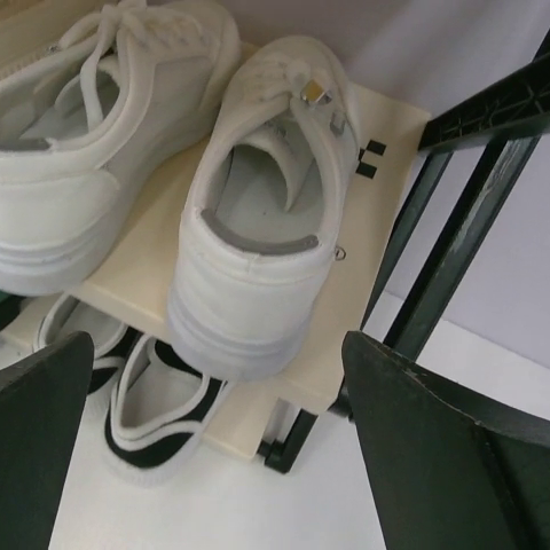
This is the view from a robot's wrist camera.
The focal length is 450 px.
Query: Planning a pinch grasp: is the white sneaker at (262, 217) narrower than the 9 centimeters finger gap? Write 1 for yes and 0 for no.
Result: 1
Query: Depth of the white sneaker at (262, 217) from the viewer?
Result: 24.5 centimeters.
